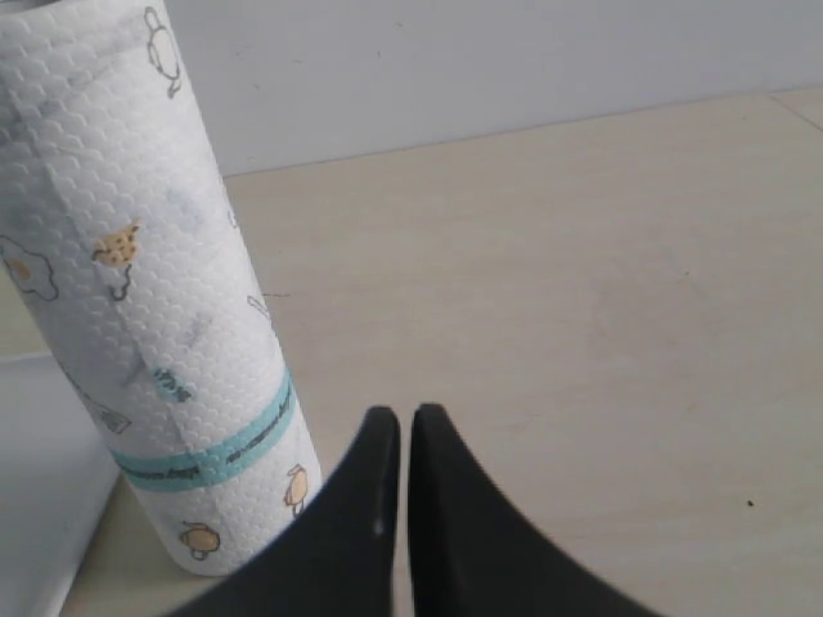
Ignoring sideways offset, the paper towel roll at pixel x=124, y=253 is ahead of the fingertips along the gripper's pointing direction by 9.9 centimetres.
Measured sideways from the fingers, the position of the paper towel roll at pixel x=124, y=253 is 9.2 centimetres left.
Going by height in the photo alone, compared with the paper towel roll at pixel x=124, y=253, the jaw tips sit lower.
